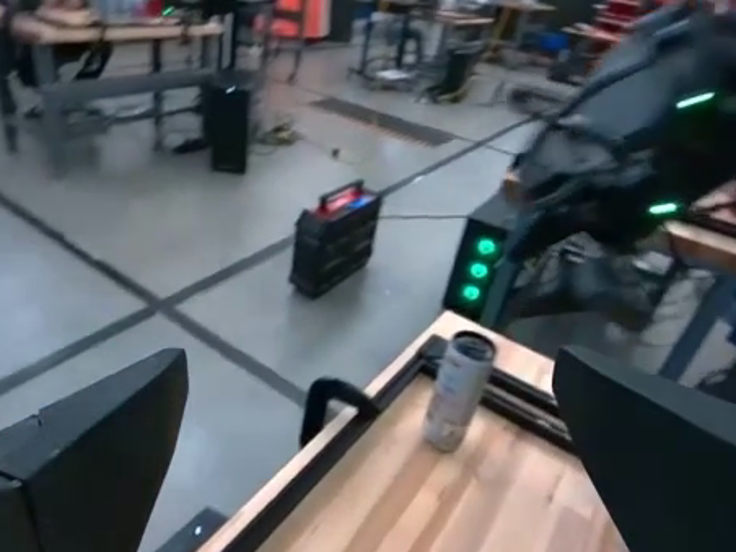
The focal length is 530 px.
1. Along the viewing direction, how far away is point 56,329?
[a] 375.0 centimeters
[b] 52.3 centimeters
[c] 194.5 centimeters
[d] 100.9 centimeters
c
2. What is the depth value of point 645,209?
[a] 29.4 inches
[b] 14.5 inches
b
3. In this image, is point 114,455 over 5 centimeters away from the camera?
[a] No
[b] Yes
b
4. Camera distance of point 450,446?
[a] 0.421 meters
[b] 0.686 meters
b
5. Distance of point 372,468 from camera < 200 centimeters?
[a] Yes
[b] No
a
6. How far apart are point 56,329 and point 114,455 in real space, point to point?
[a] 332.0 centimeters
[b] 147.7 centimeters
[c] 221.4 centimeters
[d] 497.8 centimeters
c
